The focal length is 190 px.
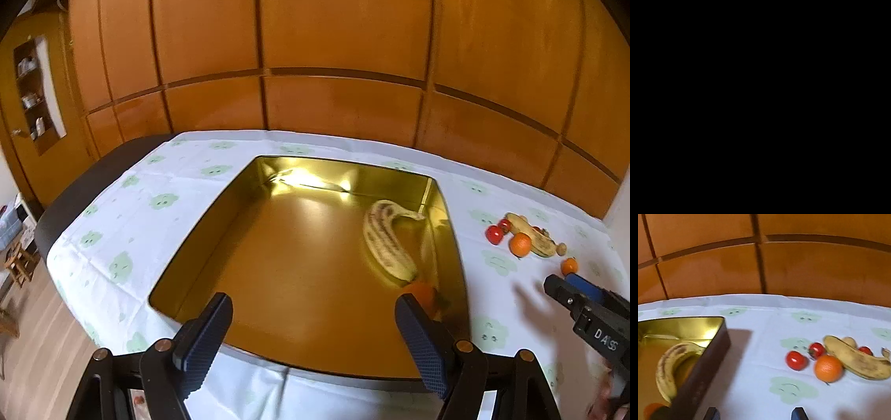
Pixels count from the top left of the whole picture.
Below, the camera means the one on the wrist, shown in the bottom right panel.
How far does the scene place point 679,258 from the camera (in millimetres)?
541

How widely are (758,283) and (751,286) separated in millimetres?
24

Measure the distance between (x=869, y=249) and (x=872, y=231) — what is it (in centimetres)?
4.7

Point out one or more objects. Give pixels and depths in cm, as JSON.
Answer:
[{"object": "larger orange", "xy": [829, 367], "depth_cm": 23.1}, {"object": "worktop", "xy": [765, 417], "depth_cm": 20.3}]

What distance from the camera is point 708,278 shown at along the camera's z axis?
1.817ft

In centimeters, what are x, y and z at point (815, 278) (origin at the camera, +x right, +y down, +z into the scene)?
(13.0, -10.3, 46.6)

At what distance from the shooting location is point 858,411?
196 mm

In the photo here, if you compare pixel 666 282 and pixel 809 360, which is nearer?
pixel 809 360

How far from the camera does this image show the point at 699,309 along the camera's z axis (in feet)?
1.598

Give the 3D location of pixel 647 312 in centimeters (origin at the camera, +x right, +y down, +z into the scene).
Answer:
(-39.6, -3.6, 55.2)

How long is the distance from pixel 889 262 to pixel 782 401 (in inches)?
16.29

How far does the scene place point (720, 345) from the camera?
11.26 inches

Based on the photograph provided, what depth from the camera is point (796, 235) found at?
0.427 metres

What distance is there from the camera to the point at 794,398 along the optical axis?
225 mm

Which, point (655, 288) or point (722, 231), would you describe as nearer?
point (722, 231)

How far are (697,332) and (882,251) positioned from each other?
460 mm

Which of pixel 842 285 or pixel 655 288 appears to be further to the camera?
pixel 655 288

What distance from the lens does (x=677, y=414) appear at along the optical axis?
16.8cm
